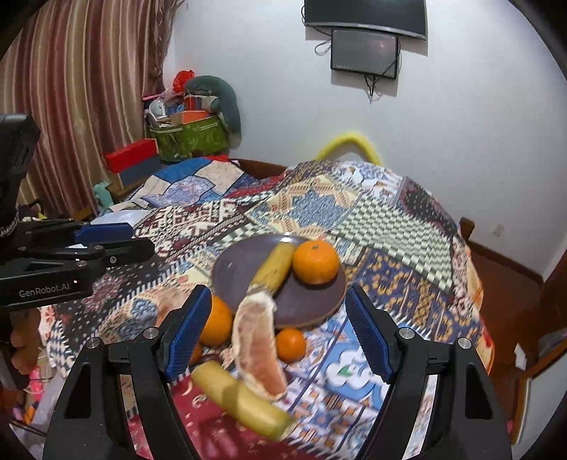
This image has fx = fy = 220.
Seen from the camera, of the cluttered green basket at (191, 138) and the orange at (315, 262) the further one is the cluttered green basket.
Seen from the camera, of the dark purple plate at (241, 269) and the surface at (351, 110) the further one is the surface at (351, 110).
Seen from the camera, of the surface at (454, 274) and the surface at (254, 184) the further one is the surface at (254, 184).
Seen from the camera, of the surface at (228, 84) and the surface at (448, 222) the further one is the surface at (228, 84).
